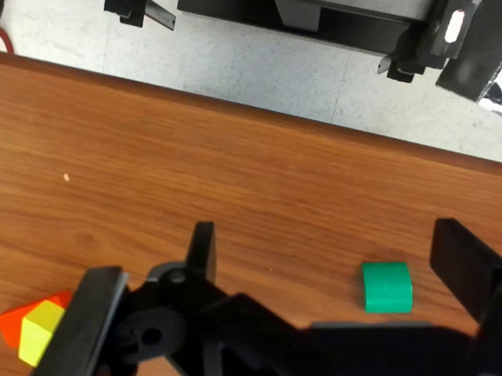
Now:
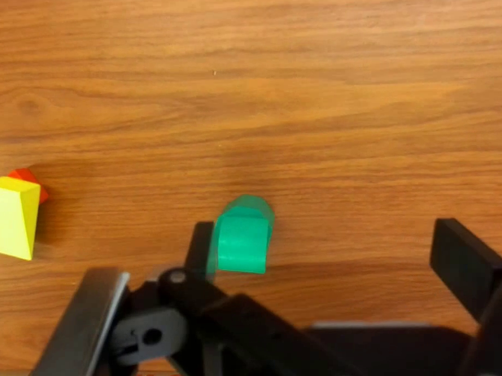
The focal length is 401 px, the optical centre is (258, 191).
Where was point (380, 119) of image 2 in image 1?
hidden
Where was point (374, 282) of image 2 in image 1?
out of view
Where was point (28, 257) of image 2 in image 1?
hidden
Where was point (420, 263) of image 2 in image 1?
out of view
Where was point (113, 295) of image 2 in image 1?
on the gripper
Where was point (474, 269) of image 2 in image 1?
on the gripper
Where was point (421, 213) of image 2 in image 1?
out of view
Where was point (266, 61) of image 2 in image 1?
[318, 275]
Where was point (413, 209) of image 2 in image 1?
out of view
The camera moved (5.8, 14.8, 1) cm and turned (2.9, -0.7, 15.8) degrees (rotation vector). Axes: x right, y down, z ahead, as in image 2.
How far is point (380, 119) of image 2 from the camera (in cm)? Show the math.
Same point in image 1: hidden, so can't triangulate
Depth by eye ≈ 27.1 cm
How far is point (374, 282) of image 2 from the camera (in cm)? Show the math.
Same point in image 1: out of view, so can't triangulate
Depth by eye ≈ 29.5 cm
